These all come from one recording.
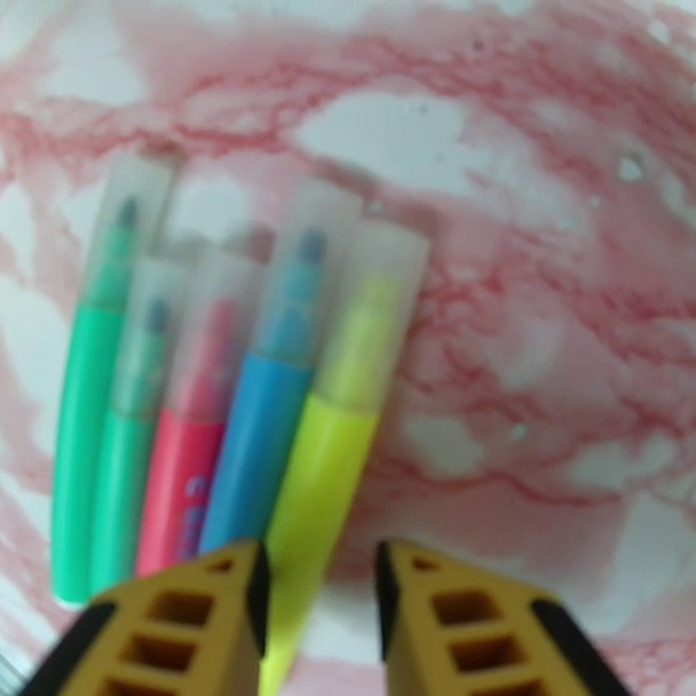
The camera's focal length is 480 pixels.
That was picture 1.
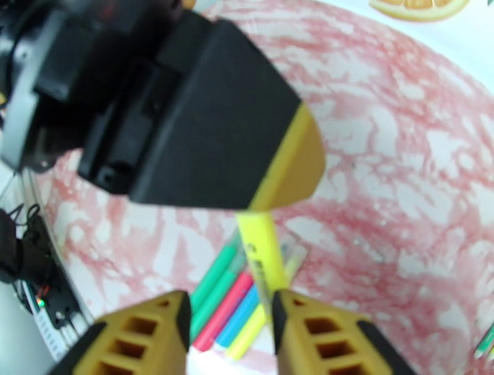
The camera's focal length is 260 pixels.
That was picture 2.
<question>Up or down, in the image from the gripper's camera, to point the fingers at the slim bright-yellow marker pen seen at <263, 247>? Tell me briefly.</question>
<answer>I'd say up.</answer>
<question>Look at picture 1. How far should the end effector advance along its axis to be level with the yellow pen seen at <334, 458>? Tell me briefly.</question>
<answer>0.5 in ahead.</answer>
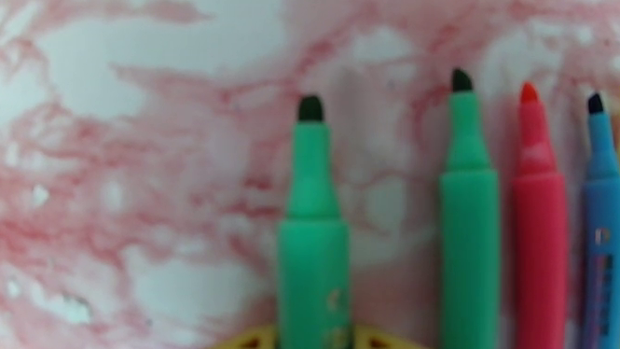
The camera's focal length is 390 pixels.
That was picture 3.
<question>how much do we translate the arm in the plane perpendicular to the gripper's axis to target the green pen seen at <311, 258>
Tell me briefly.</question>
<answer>0.2 in to the left and 1.3 in up, roughly.</answer>
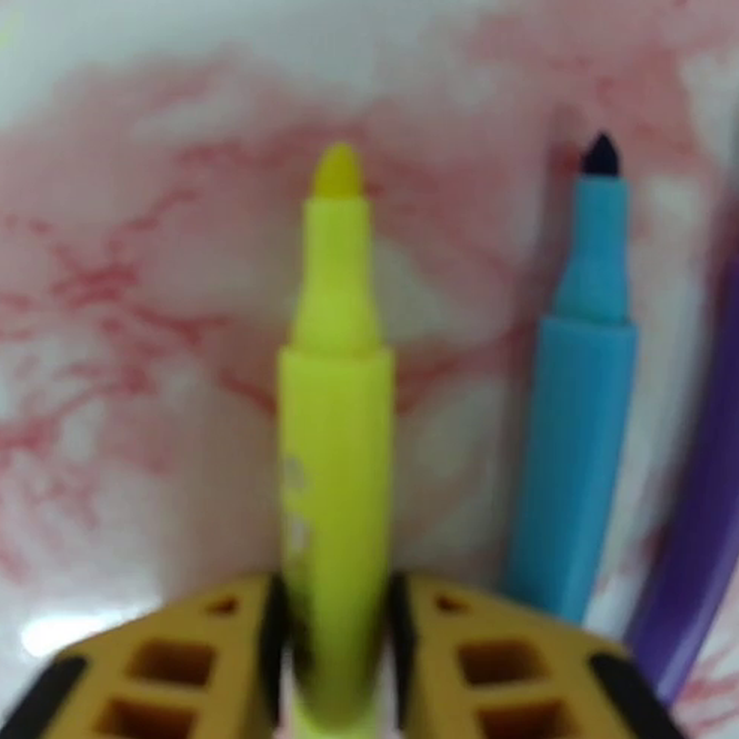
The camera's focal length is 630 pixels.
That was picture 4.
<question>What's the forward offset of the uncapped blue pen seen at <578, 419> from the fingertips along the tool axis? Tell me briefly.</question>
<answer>Roughly 0.2 in ahead of the tips.</answer>
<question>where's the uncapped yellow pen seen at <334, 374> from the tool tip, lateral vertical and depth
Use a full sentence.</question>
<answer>You'd move 0.1 in to the left, 1.7 in up and 0.2 in forward.</answer>
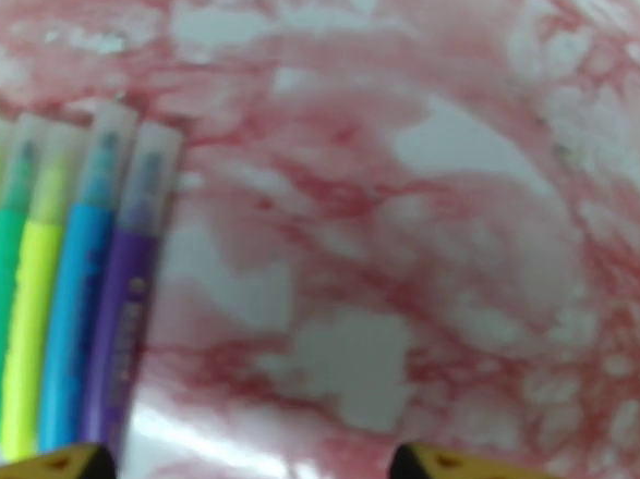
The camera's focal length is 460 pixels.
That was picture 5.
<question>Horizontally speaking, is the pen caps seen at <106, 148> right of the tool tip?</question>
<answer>No</answer>
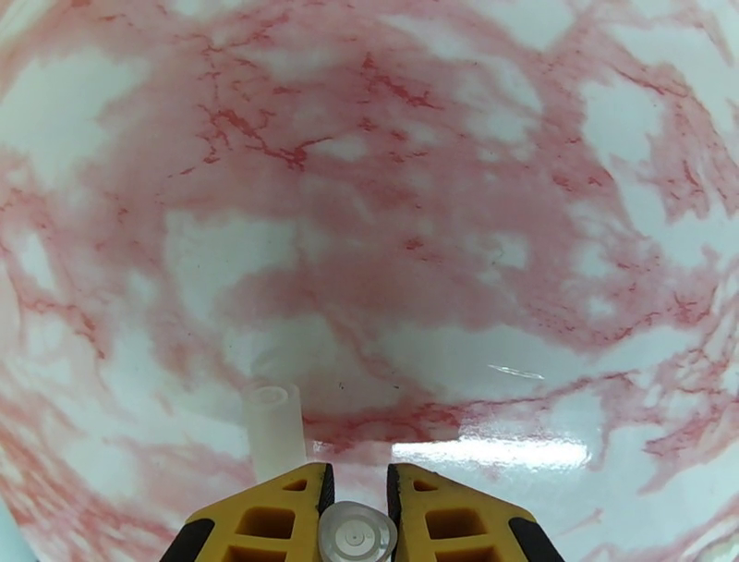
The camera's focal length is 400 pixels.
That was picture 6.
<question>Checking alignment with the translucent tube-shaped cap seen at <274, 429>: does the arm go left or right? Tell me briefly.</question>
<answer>Should be left.</answer>
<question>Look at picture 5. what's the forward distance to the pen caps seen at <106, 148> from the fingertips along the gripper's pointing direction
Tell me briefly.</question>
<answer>Around 3.6 in to go.</answer>
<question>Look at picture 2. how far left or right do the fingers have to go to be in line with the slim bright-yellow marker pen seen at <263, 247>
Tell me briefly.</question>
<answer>Approximately 0.3 in to the right.</answer>
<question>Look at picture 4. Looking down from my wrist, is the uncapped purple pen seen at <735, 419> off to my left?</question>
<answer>No</answer>
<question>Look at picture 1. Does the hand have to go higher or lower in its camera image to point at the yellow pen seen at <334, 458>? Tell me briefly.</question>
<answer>Move the hand up.</answer>
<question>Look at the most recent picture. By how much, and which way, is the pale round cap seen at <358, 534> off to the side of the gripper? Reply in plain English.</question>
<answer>For the pale round cap seen at <358, 534>: 0.1 in to the left.</answer>
